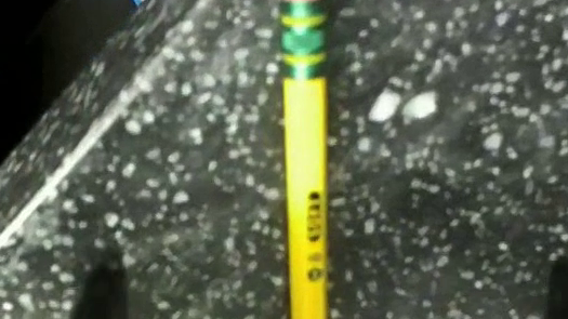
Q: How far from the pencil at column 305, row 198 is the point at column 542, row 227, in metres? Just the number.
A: 0.054
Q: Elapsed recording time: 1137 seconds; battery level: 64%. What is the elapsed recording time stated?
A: 1137 seconds
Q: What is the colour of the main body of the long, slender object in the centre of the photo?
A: Yellow
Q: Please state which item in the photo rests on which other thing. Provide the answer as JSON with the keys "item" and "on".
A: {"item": "pencil", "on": "speckled surface"}
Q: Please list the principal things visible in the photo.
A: A pencil, a speckled surface
